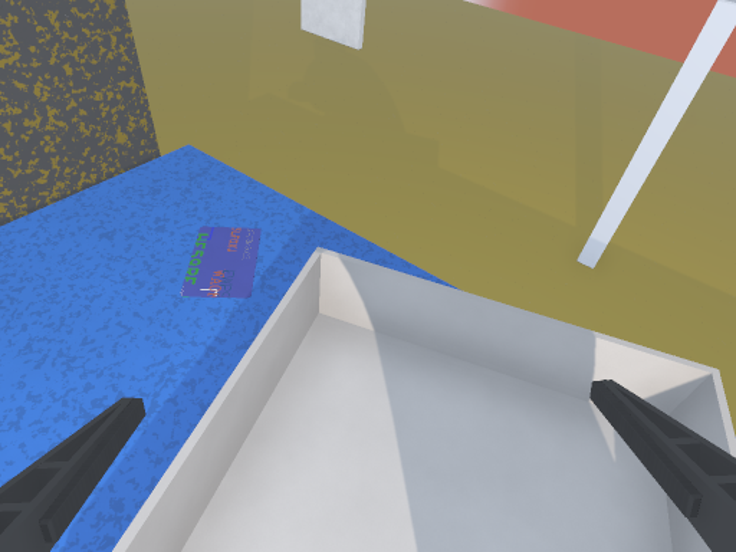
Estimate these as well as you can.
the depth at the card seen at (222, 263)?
1.3 feet
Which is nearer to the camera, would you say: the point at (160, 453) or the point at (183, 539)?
The point at (183, 539)
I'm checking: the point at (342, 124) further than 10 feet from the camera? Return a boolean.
False
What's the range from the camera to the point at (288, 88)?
8.8 feet
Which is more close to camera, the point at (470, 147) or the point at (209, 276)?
The point at (209, 276)
